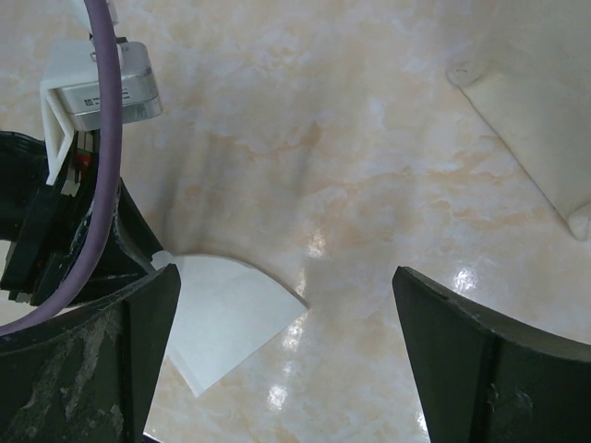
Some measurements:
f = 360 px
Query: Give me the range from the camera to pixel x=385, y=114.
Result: ~27.5 centimeters.
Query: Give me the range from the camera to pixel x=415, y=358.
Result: ~12.6 centimeters.
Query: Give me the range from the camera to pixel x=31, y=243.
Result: ~18.8 centimeters.
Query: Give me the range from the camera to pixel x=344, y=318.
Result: ~27.2 centimeters.
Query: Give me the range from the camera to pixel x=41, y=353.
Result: ~6.7 centimeters.
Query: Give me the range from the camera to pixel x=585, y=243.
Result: ~24.0 centimeters.
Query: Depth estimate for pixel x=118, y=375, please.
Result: ~9.6 centimeters.
